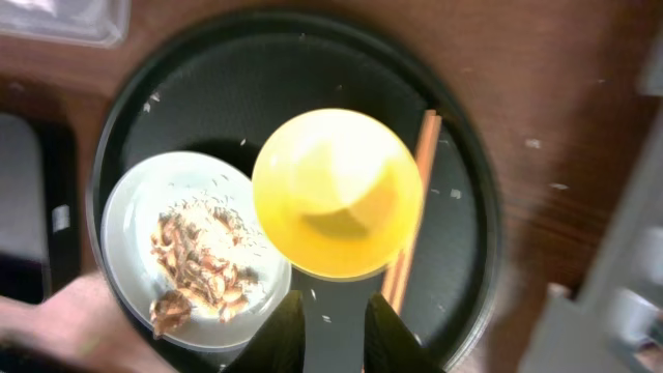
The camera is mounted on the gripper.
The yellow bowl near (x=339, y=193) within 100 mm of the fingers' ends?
no
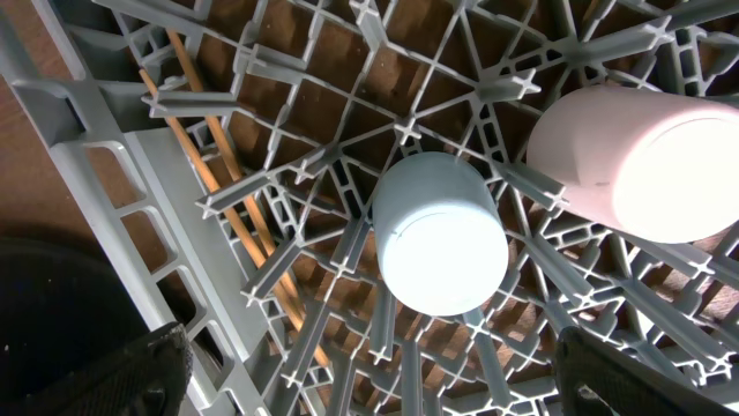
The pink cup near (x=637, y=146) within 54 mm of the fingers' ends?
no
